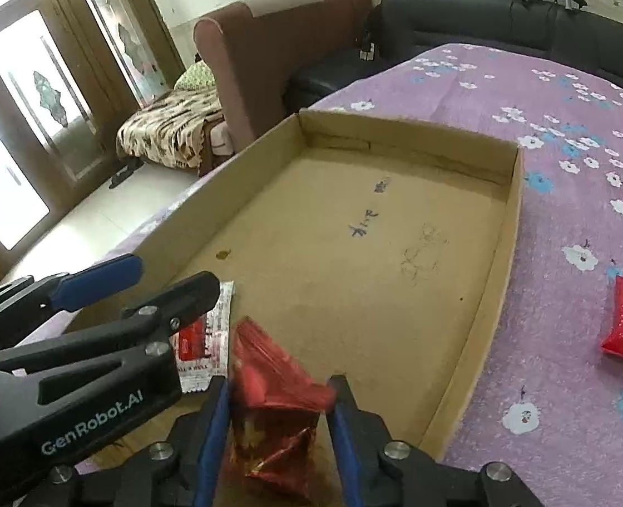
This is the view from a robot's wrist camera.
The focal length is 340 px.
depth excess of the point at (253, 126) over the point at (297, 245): 1.086 metres.
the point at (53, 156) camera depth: 2.142 metres.
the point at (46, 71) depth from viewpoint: 1.839 metres.
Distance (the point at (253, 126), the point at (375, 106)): 1.056 metres.
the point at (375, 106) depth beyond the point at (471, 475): 0.300 metres.
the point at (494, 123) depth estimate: 0.304 metres.
